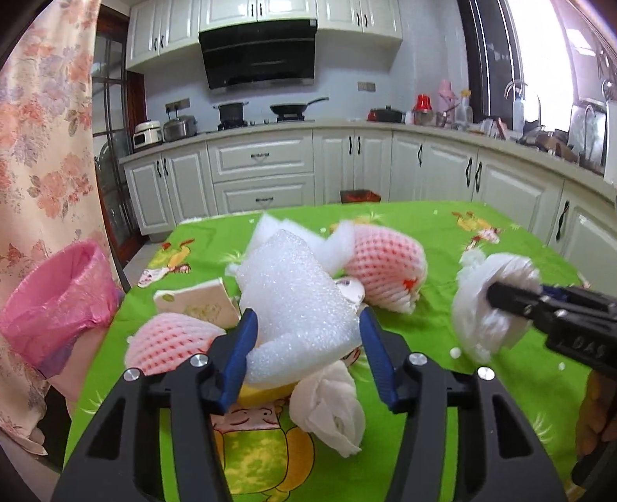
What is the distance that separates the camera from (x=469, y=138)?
78.0cm

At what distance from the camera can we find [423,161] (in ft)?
4.03

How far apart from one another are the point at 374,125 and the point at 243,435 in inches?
70.15

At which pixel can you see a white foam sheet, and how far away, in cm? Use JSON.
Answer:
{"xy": [294, 294], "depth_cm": 12.0}

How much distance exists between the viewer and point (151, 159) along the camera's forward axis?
143.5cm

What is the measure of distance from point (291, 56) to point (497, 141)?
1666 millimetres

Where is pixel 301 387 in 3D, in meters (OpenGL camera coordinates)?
(-0.004, -0.085, -0.133)

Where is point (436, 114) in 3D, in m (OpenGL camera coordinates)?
(0.714, 0.767, -1.052)

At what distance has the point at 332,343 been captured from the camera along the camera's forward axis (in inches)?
4.01

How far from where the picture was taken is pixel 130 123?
1.54 metres

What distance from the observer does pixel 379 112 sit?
163.5cm

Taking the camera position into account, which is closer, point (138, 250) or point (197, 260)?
point (197, 260)

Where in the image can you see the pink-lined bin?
(56, 302)

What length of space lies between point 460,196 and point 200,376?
120.1 cm

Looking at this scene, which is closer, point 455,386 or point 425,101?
point 455,386

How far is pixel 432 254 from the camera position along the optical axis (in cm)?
33.6

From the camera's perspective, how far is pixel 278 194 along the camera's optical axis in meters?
1.71

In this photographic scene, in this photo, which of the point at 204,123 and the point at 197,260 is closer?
the point at 197,260

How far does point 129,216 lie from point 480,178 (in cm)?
253.4
